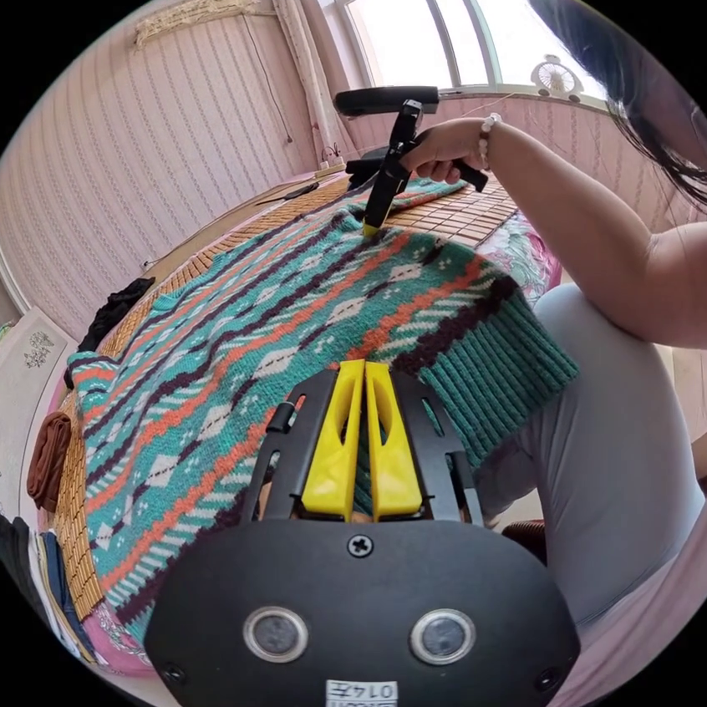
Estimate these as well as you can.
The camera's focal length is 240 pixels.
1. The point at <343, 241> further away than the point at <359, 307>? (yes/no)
Yes.
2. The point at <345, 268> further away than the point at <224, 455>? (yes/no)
Yes.
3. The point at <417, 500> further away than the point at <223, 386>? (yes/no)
No.
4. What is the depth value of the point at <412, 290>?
Approx. 220 millimeters.
